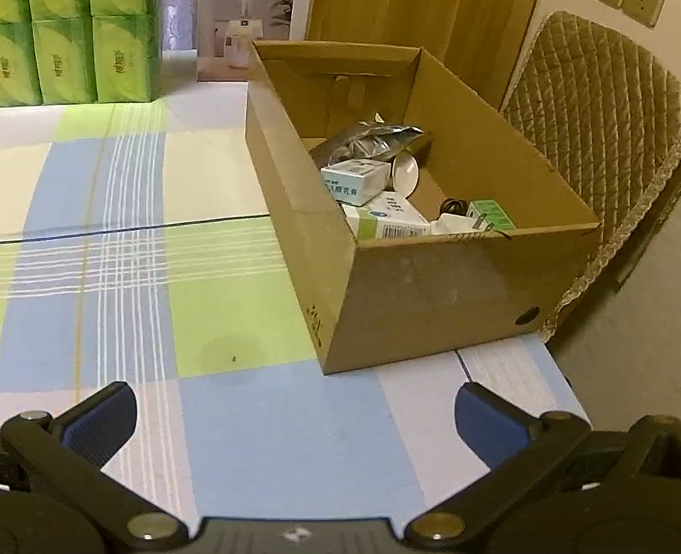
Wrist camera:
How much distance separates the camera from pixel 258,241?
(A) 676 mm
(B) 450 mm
B
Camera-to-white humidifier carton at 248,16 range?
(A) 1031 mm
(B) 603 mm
B
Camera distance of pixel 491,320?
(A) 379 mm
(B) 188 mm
A
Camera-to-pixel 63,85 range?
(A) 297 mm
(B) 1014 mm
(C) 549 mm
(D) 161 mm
C
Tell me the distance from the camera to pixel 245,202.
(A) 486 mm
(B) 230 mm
A
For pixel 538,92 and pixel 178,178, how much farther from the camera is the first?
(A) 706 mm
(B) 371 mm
B
